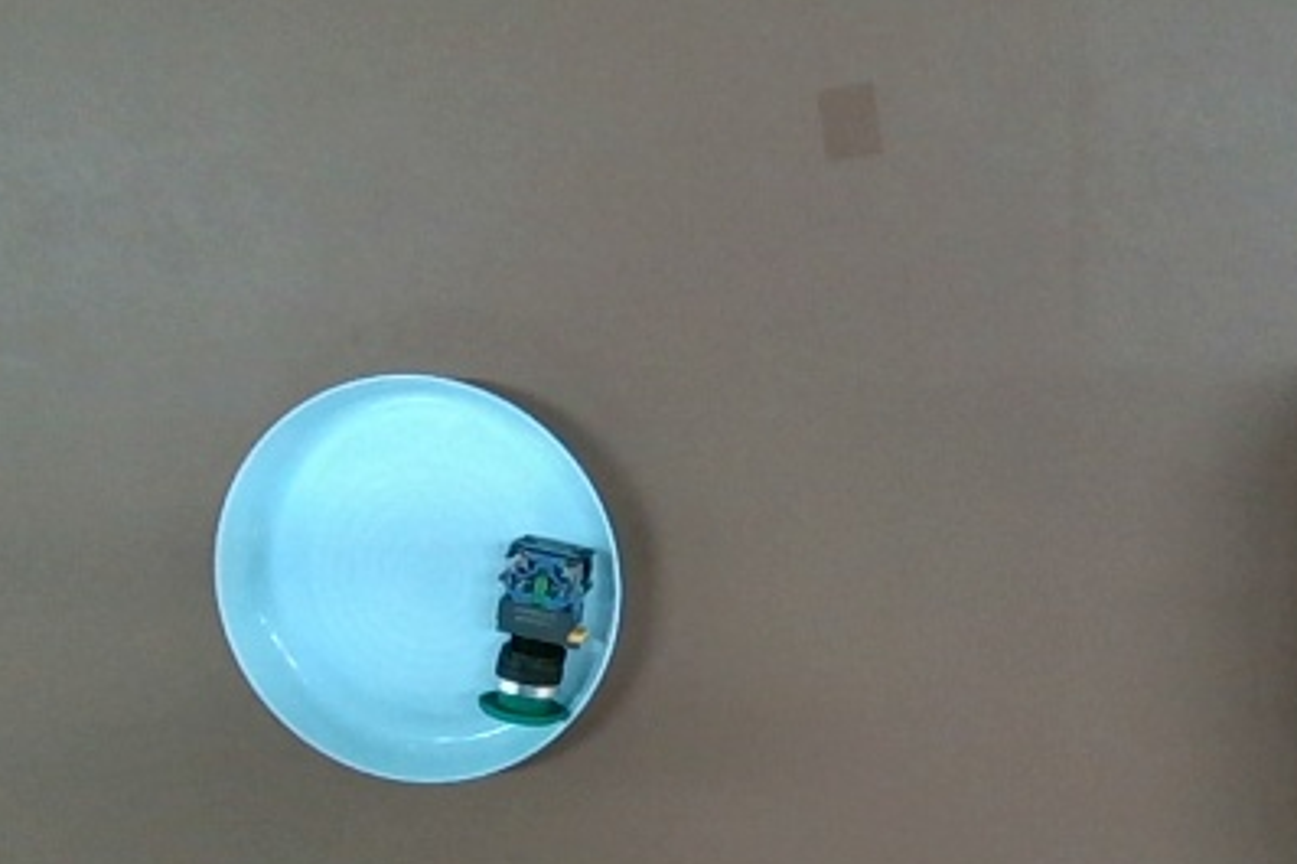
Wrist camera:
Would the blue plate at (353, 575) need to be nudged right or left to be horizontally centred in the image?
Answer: right
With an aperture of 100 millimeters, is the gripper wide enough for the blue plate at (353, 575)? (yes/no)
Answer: no
